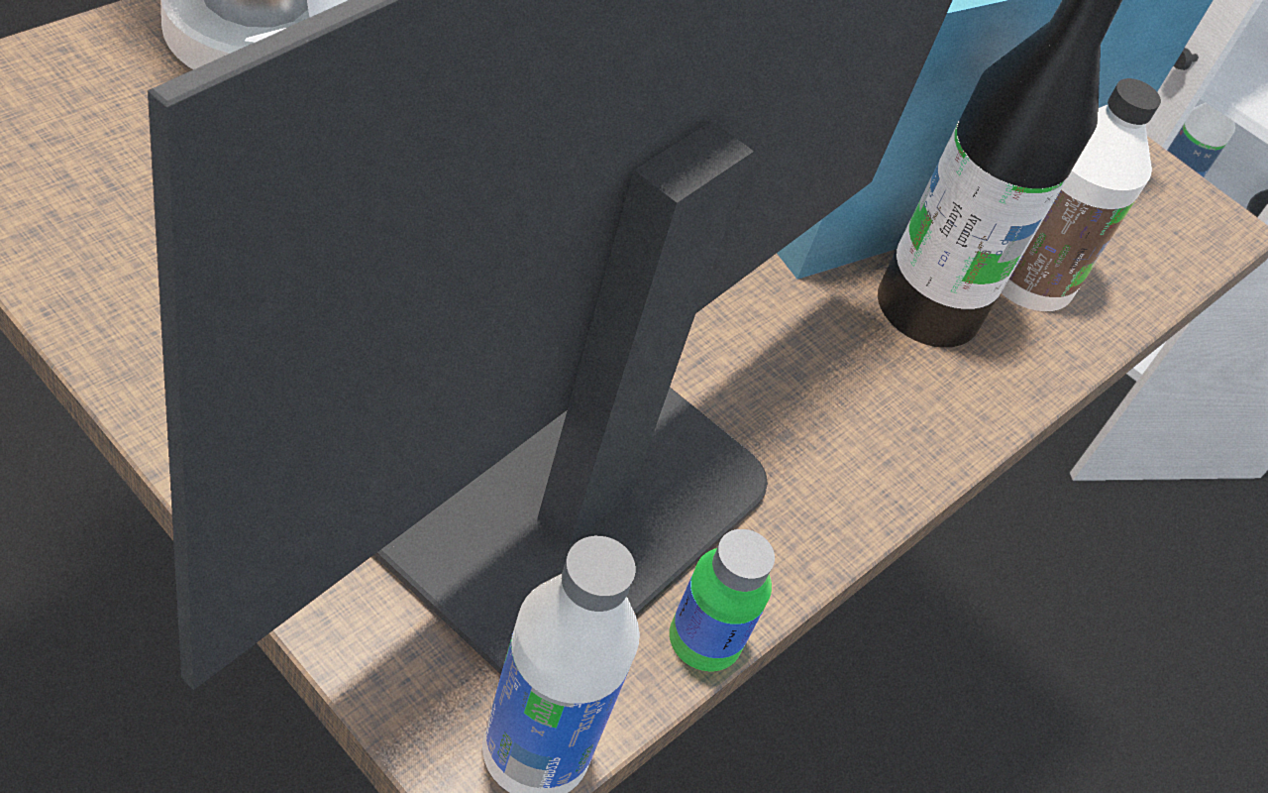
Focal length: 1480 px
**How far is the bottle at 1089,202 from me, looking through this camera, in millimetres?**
Roughly 976 millimetres from the viewpoint.

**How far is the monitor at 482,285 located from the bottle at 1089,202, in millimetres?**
Straight line: 529 millimetres.

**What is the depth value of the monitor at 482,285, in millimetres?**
I'd say 599 millimetres.

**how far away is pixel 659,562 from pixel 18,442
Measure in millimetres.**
Best guess: 1284 millimetres.

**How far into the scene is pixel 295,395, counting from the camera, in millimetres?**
Roughly 537 millimetres from the viewpoint.

